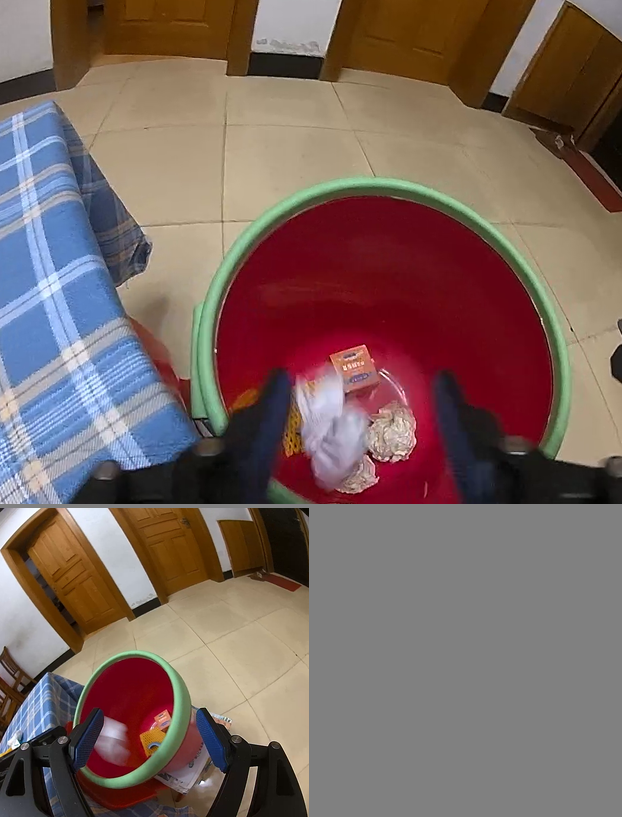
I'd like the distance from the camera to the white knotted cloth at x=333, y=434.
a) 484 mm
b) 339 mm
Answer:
b
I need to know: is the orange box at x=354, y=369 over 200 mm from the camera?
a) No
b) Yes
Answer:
b
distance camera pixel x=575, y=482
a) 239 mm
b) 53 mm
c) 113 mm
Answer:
b
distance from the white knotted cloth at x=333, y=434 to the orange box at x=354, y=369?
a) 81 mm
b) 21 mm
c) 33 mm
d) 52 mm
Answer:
a
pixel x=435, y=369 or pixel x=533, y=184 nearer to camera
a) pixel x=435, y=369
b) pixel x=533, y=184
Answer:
a
